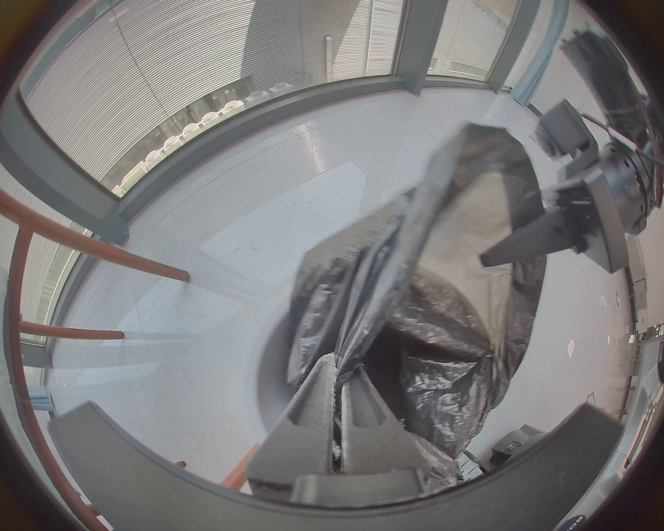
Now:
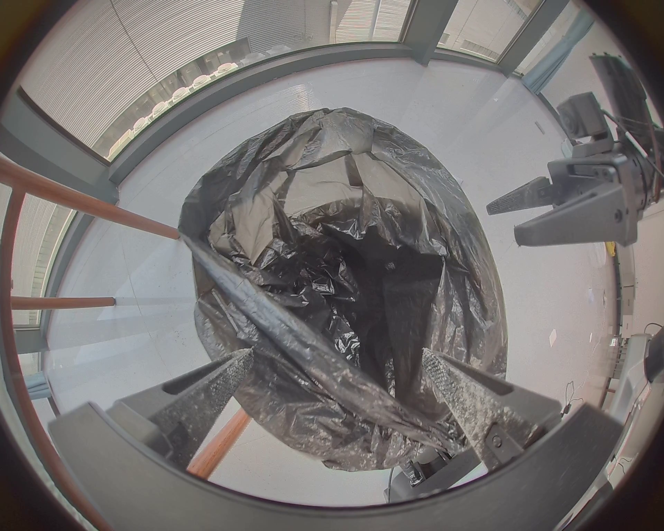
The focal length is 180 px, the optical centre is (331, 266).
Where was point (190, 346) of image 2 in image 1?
[196, 382]
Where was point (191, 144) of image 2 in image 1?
[201, 183]
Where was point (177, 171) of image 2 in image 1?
[188, 209]
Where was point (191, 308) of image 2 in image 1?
[199, 345]
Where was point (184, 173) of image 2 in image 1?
[195, 211]
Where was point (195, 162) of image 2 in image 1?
[205, 201]
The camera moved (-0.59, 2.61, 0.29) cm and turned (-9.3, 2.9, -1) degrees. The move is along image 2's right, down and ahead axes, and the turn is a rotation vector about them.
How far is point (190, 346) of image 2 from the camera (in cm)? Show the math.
Match in image 1: (196, 382)
Lens distortion: too large to triangulate
Estimated depth ≈ 34.0 cm
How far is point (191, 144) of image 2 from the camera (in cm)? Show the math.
Match in image 1: (201, 183)
Lens distortion: too large to triangulate
Estimated depth ≈ 40.0 cm
